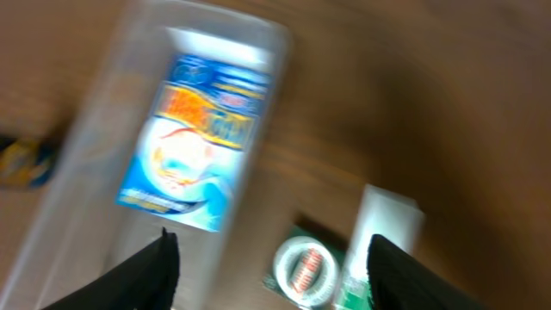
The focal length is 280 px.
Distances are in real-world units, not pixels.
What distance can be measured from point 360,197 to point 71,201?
1.033 feet

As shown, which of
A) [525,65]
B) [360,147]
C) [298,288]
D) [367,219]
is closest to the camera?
[298,288]

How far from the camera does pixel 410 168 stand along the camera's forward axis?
0.309 metres

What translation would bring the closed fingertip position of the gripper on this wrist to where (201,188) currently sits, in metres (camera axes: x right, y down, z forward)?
(-0.069, -0.002, 0.176)

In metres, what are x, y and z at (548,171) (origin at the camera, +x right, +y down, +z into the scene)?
(0.305, 0.020, 0.306)

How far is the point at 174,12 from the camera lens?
1.168 ft

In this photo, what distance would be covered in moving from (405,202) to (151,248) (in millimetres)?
256

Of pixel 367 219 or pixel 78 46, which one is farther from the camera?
pixel 78 46

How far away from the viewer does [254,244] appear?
29.2 centimetres

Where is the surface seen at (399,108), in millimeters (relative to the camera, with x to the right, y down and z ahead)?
(148, -53, 324)

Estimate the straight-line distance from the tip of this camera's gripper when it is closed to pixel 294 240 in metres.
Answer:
0.184

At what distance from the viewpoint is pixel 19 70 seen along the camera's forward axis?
33.8 cm

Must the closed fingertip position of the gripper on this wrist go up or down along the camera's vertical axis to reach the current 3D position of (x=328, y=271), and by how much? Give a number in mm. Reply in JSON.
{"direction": "down", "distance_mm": 76}

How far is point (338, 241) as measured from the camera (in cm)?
29.1

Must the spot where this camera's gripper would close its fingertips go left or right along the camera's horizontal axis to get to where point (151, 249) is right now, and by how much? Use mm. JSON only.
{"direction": "left", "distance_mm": 34}

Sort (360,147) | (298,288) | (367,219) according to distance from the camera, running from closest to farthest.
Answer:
1. (298,288)
2. (367,219)
3. (360,147)

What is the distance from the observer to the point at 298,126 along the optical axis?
0.320 metres

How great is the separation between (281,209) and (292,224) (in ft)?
0.062

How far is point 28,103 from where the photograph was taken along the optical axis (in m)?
0.329

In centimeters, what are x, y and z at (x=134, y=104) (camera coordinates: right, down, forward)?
(-16.3, -5.8, 32.7)

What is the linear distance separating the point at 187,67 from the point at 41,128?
0.191 m

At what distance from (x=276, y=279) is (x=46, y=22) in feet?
1.375

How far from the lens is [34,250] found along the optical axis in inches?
11.50

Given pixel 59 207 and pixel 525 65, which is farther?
pixel 525 65

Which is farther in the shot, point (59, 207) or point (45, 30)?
point (45, 30)

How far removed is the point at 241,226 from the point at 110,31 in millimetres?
293

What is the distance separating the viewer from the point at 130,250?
0.291 metres
